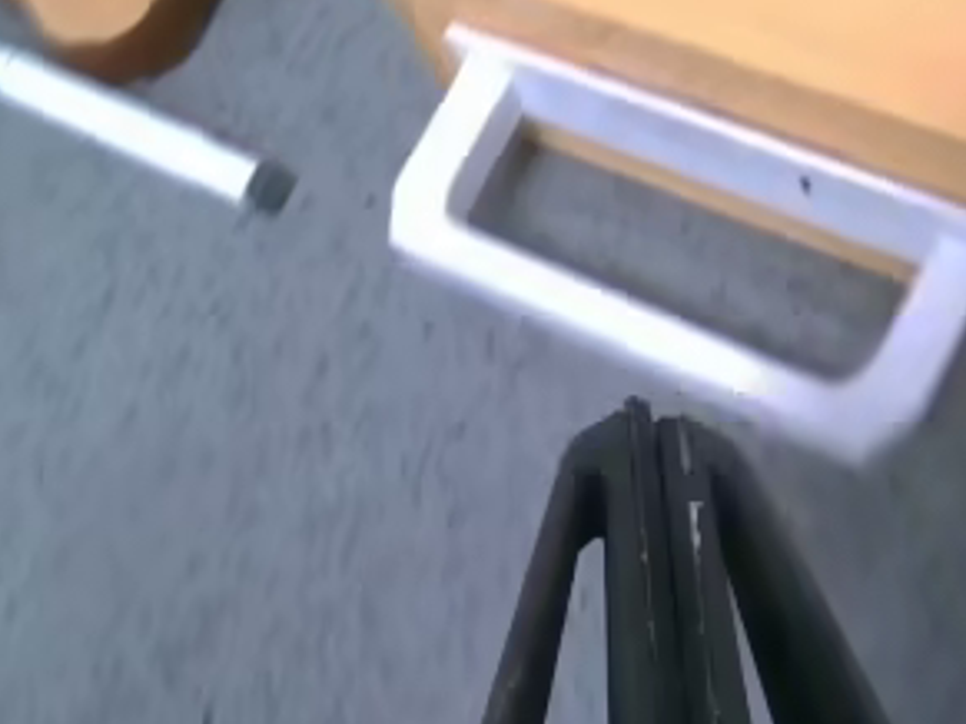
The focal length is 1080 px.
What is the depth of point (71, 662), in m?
0.319
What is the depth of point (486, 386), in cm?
31.0
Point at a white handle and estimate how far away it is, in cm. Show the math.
Location: (512, 88)
Edge pixels: (412, 153), (954, 351)
Size in the image = sqrt((954 - 412)**2 + (351 - 153)**2) = 577 px
Real size ~ 14.7 cm
Distance = focal length * real size / size in the image = 1080 * 14.7 / 577 = 27.5 cm
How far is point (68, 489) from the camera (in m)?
0.334
